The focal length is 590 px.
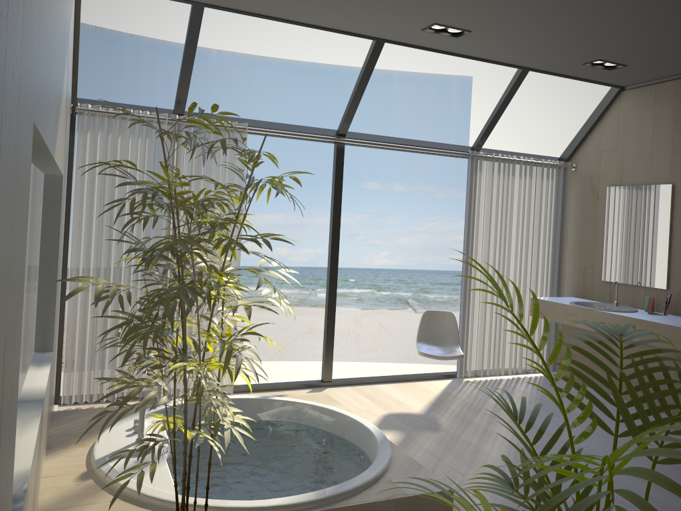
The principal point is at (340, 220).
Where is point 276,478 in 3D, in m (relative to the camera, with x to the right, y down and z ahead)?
(-0.34, 1.36, 3.10)

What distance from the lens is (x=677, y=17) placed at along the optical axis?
3620mm

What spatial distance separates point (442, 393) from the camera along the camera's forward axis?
4927mm

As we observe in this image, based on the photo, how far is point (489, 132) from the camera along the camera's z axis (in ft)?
17.6

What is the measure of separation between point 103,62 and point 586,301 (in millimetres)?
11971

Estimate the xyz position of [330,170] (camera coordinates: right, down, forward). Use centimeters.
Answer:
(-27, -133, 1557)

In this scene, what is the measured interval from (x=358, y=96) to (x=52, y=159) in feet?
9.51

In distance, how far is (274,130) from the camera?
459cm

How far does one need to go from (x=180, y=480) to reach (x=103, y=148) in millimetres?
2295

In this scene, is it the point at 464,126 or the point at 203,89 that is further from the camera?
the point at 464,126

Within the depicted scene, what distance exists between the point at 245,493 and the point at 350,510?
594 mm

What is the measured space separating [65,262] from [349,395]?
236 cm

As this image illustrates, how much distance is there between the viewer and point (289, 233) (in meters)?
15.4

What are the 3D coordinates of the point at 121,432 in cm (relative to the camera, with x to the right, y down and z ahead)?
(-121, 117, 325)

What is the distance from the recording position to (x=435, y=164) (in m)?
15.9

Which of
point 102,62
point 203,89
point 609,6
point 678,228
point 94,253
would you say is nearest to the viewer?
point 609,6

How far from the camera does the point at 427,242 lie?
52.2 ft

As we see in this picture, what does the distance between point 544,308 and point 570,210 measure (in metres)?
1.10

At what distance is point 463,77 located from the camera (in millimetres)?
15985

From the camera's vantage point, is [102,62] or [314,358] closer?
[102,62]

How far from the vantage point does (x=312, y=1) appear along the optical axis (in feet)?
12.1

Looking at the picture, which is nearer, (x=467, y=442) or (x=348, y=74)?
(x=467, y=442)

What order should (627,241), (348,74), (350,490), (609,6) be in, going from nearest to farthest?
(350,490), (609,6), (627,241), (348,74)
